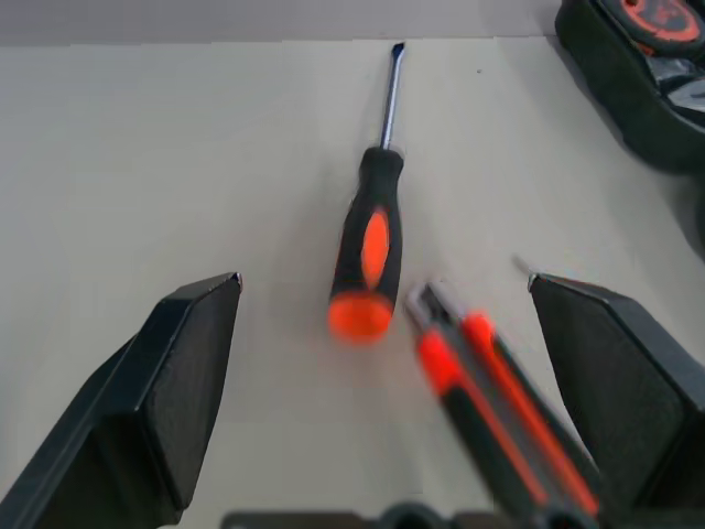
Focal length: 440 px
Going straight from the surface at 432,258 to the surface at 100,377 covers 135 mm.
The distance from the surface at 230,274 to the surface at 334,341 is 61 mm.
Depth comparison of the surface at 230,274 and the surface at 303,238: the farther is the surface at 303,238.
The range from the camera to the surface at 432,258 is 177 mm.
